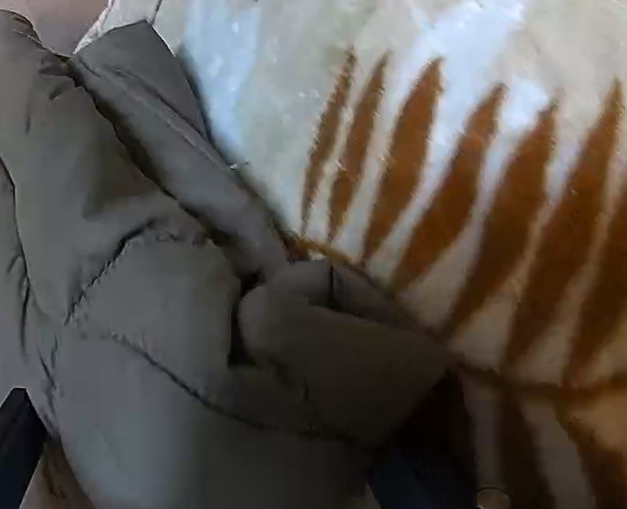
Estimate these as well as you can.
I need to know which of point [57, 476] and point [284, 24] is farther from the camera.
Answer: Point [284, 24].
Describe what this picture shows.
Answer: A puffy, quilted grey-brown item that looks like a jacket lies crumpled on a soft cream fabric with a brown leaf pattern, with dark gripper tips at the bottom edge.
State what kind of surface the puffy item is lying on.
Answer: A soft, leaf-patterned fabric, like a blanket
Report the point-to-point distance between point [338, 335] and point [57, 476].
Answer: Approx. 8.1cm.
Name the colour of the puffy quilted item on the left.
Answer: Greyish brown
